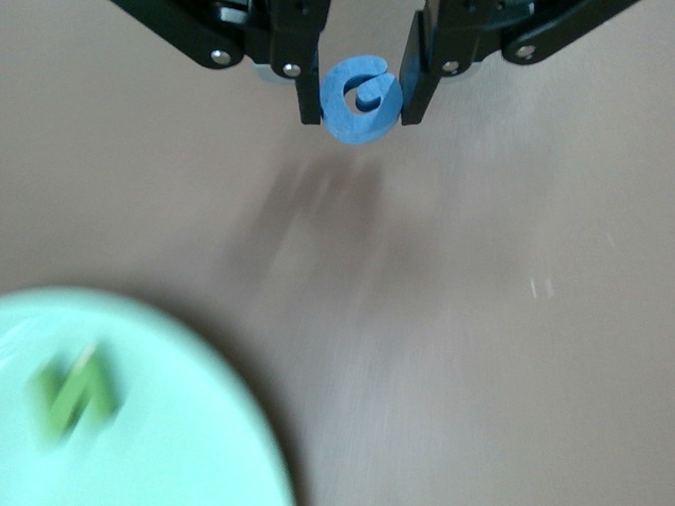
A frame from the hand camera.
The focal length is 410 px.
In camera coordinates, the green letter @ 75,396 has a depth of 171 mm.
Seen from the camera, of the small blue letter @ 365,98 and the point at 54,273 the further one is the point at 54,273.
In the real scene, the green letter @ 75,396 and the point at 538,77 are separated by 255 mm, point to point.
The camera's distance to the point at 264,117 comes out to 200 mm.
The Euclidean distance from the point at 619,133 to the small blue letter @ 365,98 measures 127 mm.
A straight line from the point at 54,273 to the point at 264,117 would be 125 mm long.
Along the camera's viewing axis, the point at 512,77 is 196 mm out.
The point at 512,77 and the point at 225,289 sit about 170 mm from each other.
